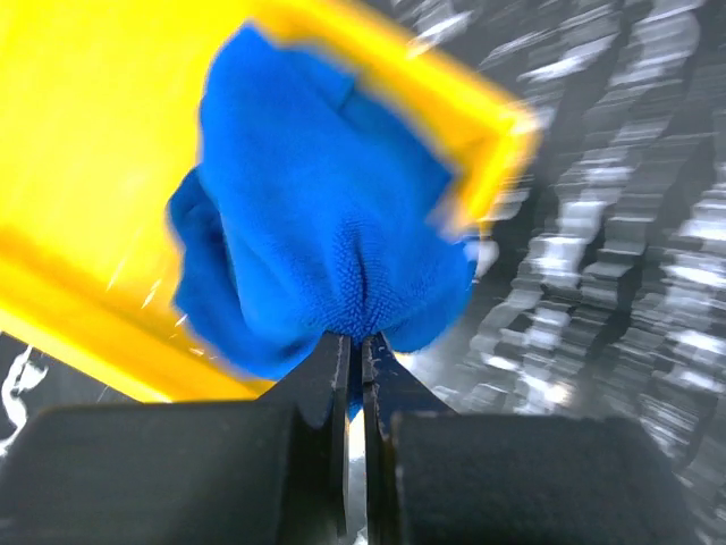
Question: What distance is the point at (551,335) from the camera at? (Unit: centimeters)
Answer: Around 32.6 centimeters.

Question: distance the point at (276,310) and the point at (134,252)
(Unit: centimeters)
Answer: That's roughly 21.7 centimeters.

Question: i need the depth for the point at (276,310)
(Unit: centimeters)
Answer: 13.8 centimeters from the camera.

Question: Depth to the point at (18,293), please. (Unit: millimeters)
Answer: Roughly 272 millimeters.

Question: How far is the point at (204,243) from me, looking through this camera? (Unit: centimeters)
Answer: Its depth is about 25.4 centimeters.

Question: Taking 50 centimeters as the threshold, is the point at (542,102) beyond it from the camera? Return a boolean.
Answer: false

